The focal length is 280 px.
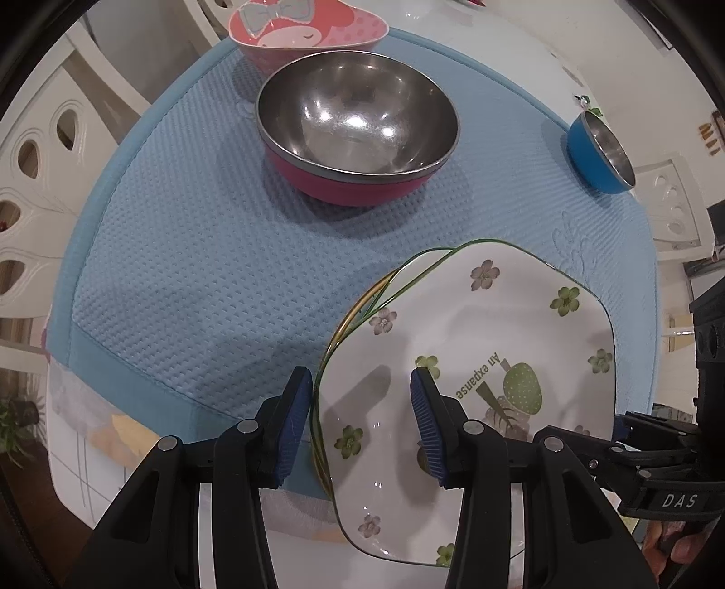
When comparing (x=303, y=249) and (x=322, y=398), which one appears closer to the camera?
(x=322, y=398)

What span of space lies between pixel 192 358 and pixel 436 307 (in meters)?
0.131

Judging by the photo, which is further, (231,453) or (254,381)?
(254,381)

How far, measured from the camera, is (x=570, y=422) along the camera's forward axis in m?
0.149

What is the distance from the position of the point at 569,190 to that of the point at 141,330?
37.9 cm

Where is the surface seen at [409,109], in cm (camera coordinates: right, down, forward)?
(3.1, -11.8, 13.8)

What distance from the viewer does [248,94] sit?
0.159 metres

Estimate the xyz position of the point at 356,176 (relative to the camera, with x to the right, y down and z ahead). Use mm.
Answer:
(-1, -52, 105)

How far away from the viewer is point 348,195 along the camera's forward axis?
0.402ft

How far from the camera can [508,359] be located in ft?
0.534

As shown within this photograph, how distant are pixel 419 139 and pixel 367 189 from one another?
62 mm

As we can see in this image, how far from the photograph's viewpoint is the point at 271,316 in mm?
141

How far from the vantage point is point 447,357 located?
0.149 metres

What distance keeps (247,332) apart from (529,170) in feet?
0.862

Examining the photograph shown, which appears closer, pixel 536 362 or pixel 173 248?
pixel 173 248

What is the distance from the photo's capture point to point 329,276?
15.1 centimetres

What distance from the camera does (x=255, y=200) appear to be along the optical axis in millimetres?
149
